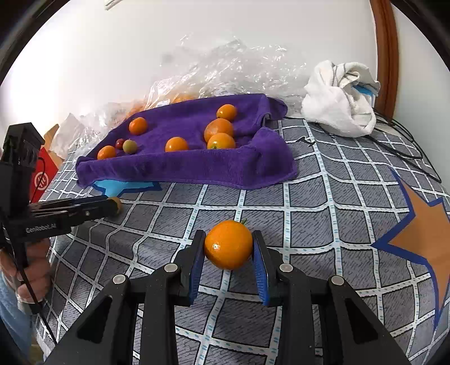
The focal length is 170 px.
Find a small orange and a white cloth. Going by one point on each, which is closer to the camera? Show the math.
Small orange: pixel (177, 143), depth ≈ 20.9 cm
White cloth: pixel (332, 103), depth ≈ 18.8 cm
Comparison: 18.8 < 20.9
Closer to the camera: white cloth
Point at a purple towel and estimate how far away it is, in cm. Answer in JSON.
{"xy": [261, 160], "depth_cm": 16.0}
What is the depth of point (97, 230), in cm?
16.2
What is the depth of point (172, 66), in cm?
37.2
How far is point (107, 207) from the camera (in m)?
0.153
